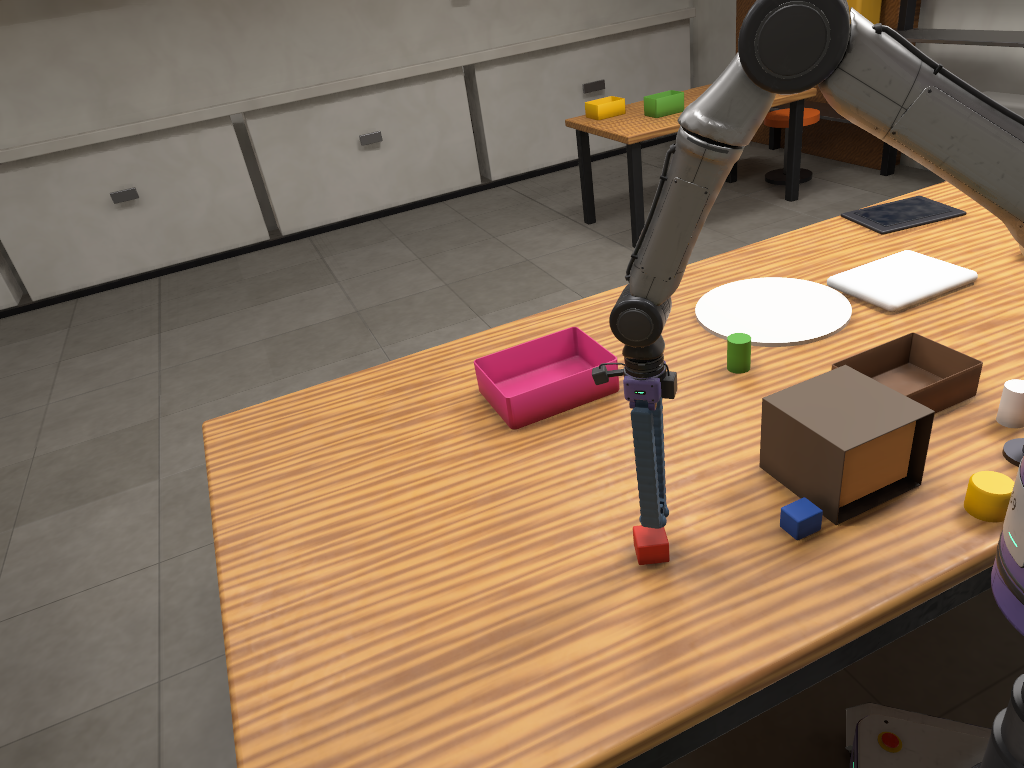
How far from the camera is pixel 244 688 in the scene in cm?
126.6

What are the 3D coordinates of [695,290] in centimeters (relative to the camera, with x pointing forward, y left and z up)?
(236.7, -60.1, 30.6)

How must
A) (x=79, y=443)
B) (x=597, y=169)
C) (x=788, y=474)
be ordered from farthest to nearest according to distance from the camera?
(x=597, y=169) → (x=79, y=443) → (x=788, y=474)

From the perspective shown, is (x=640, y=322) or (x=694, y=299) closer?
(x=640, y=322)

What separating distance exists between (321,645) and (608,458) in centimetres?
73.8

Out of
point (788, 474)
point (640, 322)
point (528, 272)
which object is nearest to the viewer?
point (640, 322)

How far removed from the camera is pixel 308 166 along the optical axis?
5.839 m

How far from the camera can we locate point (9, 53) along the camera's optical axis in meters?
5.140

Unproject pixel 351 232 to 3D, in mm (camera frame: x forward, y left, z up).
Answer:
(5990, 1331, 1256)

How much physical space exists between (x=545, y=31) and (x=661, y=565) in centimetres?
631.3

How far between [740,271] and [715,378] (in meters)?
0.696

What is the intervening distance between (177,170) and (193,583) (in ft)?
12.884

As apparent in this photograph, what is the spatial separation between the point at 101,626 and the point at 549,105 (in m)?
5.426

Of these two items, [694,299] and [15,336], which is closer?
[694,299]

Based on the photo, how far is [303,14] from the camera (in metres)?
5.763

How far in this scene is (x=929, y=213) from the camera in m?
2.589

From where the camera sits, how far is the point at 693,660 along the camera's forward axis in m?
1.186

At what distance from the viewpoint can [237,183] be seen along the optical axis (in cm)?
568.2

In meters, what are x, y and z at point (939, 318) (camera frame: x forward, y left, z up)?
(1.998, -1.182, 0.181)

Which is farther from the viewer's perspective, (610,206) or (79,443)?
(610,206)

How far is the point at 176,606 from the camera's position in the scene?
255.3 cm

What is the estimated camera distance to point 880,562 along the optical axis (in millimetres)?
1304

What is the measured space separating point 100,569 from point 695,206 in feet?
8.992
